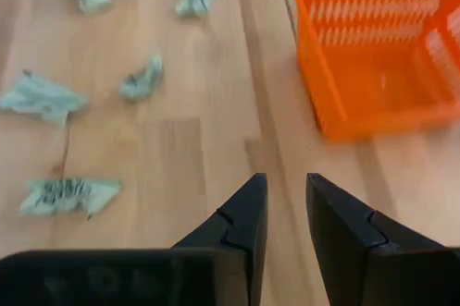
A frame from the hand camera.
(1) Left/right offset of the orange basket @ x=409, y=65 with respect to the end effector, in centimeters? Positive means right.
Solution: 11.9
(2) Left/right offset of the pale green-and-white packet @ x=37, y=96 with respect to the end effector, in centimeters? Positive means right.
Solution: -16.9
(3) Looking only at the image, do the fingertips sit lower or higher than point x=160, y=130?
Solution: lower
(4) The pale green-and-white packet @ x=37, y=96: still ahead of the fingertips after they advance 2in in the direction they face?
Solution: yep
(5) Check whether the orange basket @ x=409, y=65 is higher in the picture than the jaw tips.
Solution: yep
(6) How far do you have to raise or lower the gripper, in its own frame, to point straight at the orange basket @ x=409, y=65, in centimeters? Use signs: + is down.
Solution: -2.2
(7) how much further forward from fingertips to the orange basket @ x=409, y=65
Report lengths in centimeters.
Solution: 18.1
